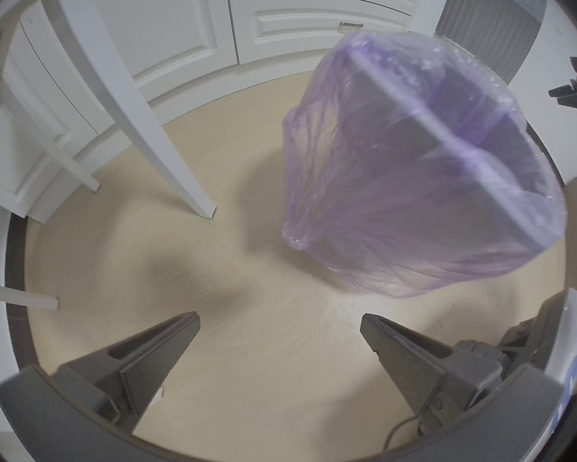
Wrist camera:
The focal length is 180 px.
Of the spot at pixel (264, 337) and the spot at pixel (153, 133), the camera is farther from the spot at pixel (264, 337).
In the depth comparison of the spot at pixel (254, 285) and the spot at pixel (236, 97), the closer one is the spot at pixel (254, 285).
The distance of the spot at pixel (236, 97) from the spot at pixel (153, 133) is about forty-one centimetres.
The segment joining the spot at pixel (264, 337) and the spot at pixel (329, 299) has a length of eleven centimetres.
